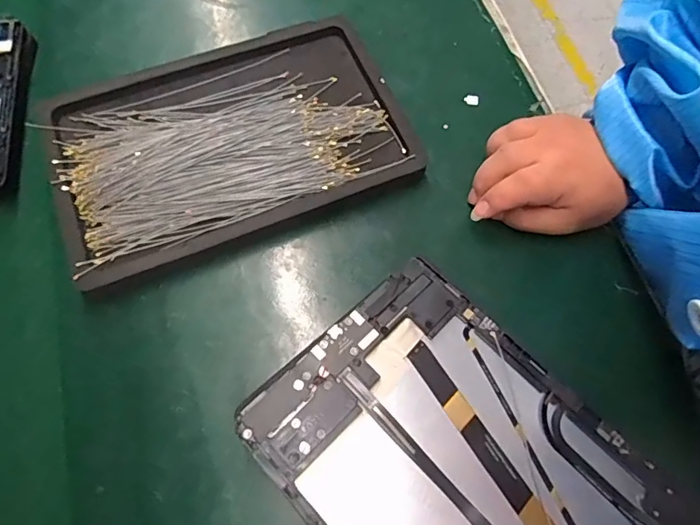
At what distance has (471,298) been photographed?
0.343m

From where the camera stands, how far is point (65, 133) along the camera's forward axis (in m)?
0.347

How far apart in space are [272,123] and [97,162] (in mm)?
125

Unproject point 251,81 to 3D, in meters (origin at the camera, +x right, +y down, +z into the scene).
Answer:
(-0.078, -0.143, 0.378)

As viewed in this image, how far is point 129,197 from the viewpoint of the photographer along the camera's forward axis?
0.334 metres

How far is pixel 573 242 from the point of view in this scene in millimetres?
357

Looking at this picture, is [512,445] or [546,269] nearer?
[512,445]

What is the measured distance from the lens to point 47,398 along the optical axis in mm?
313

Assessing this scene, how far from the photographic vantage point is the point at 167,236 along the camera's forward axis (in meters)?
0.329

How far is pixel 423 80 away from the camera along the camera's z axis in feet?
1.309

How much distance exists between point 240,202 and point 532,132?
0.209 metres

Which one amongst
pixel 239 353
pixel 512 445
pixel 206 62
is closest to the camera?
pixel 512 445

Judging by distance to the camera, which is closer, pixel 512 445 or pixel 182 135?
pixel 512 445

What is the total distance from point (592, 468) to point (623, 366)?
7.9 cm

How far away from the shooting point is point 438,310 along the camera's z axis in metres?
0.306

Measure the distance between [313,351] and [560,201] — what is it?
0.624ft

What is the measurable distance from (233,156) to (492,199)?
0.603 feet

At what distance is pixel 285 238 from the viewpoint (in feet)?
1.150

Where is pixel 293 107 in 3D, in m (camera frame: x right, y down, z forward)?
(-0.044, -0.119, 0.369)

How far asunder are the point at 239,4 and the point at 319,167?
0.187 metres

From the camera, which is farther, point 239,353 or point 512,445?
point 239,353

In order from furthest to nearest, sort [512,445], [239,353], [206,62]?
[206,62] → [239,353] → [512,445]

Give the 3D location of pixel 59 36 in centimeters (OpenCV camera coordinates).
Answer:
(-24.7, -19.2, 40.3)
